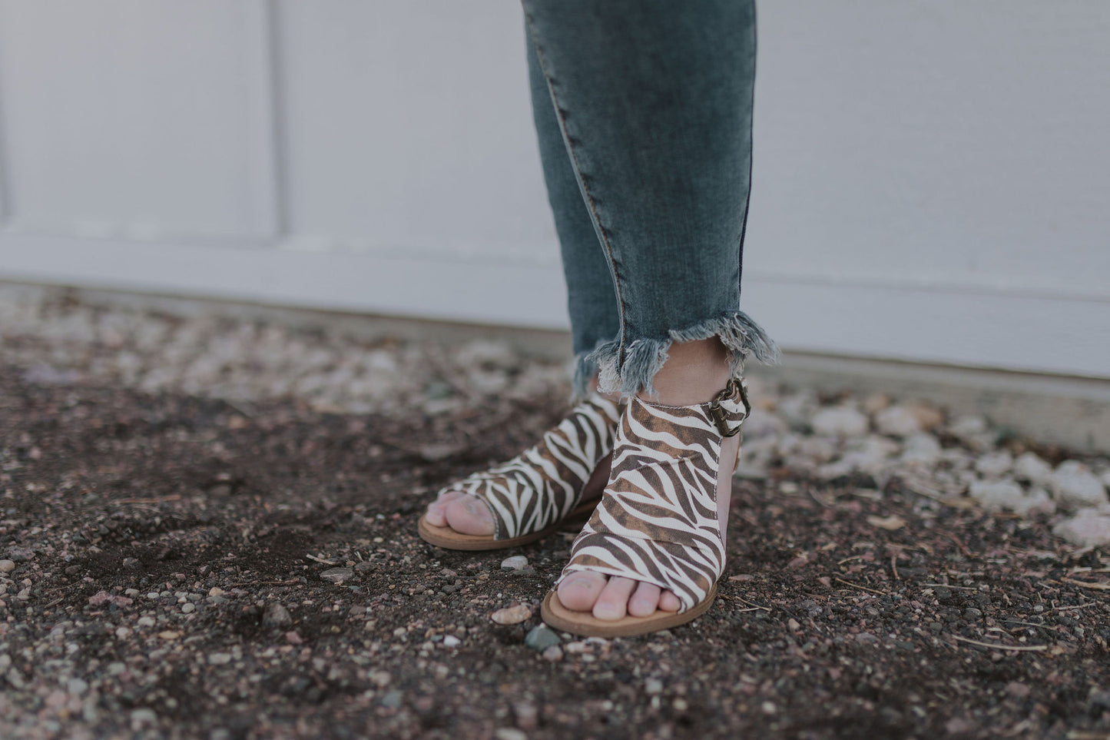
Can you tell how far the tan sole at [488, 540] is from the camera in m? Roughly is fine. Answer in a sentence.
Answer:
The camera is separated from the tan sole at [488, 540] by 0.79m.
How far is the zebra print canvas sandal at [658, 511] from the tan sole at [488, 540] in m? Roughly is fine. Answer in a sentence.
Answer:
The distance of the zebra print canvas sandal at [658, 511] from the tan sole at [488, 540] is about 0.15m.
Tell me how much more distant the zebra print canvas sandal at [658, 511] is than the spot at pixel [665, 114]. (in m) Roughly is fine. Answer in a sentence.
Answer:
The zebra print canvas sandal at [658, 511] is farther from the camera than the spot at pixel [665, 114] by 0.10m.
Tell me the distance between the camera and the spot at pixel [538, 495]. (in m) Roughly is fine. Answer in a sentence.
Answer:
The range from the camera to the spot at pixel [538, 495] is 0.81m.
Please tell me the depth of the spot at pixel [942, 43] as seen from the camera. (in m) Roughly is fine. Answer in a sentence.
Answer:
The range from the camera to the spot at pixel [942, 43] is 1.07m.
what depth is the spot at pixel [861, 6] at
(in m) Roughly is fine. Answer in a sentence.
Answer:
Measured from the camera, the spot at pixel [861, 6] is 1.10m away.
Report the point-to-point distance between the spot at pixel [861, 6] and the spot at pixel [538, 495]. (in m) Roughly is fine. Answer in a sentence.
Answer:
The vector from the spot at pixel [861, 6] to the spot at pixel [538, 495] has a length of 0.65m.
